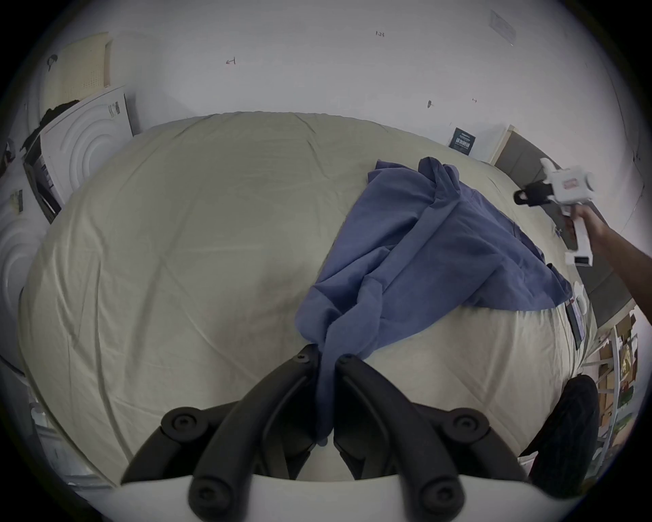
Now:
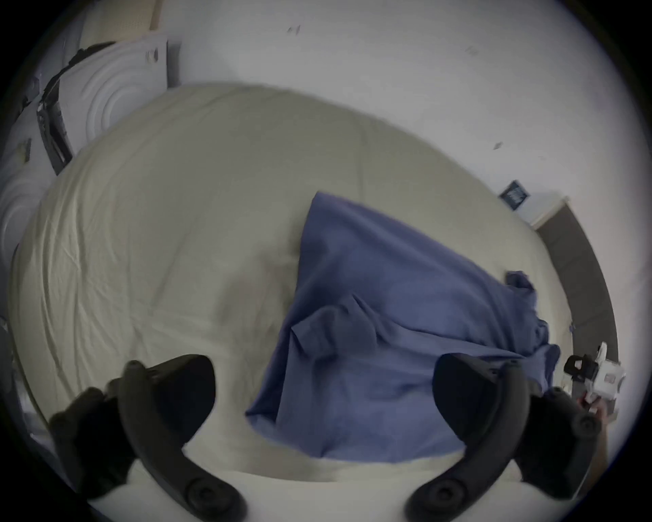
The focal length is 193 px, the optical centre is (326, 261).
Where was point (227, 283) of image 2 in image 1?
[222, 207]
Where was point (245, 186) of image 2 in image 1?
[223, 153]
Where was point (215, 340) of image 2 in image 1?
[217, 244]
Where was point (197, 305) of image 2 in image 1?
[199, 227]
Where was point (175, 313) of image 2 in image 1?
[180, 238]
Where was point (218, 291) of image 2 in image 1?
[215, 214]
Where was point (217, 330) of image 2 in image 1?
[218, 238]
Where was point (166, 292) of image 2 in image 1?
[170, 228]
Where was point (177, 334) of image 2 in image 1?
[182, 251]
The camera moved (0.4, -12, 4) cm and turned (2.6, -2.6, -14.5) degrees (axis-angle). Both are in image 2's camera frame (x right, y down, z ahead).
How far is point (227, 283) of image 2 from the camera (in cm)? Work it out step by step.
Same point in image 1: (222, 207)
Lens distortion: too large to triangulate
Depth by eye ≈ 20.2 cm
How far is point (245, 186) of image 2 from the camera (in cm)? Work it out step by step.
Same point in image 1: (223, 153)
Lens distortion: too large to triangulate
Depth by eye ≈ 29.7 cm
